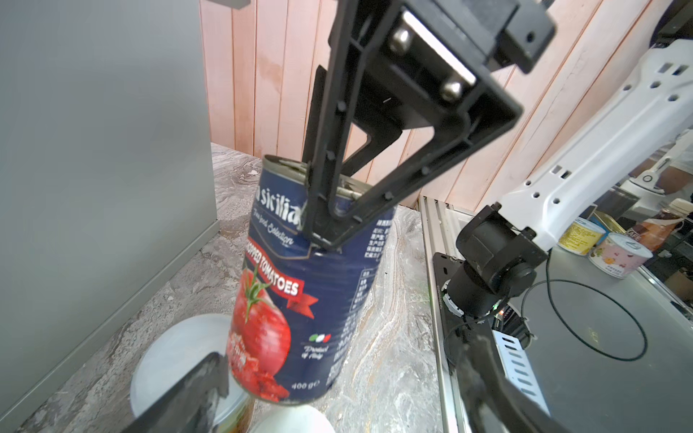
Of the pair the navy tomato can seen at (300, 300) and point (151, 190), the one farther out is point (151, 190).
Of point (618, 255) and point (531, 217), the more distant from the viewpoint is point (618, 255).
The picture puts point (172, 316) at a depth of 273 mm.
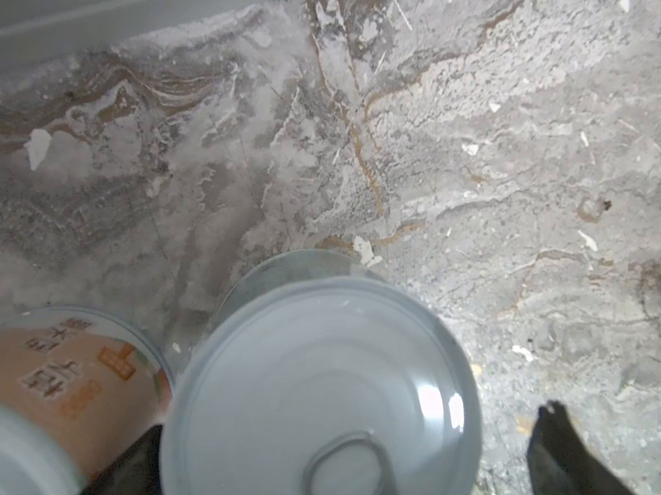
Of the pair point (491, 115) and the short pull-tab can seen at (288, 343), the one farther out is point (491, 115).
Of point (334, 436) and point (238, 1), the more distant from the viewpoint is point (238, 1).
The picture puts point (32, 9) at a depth of 126 mm.
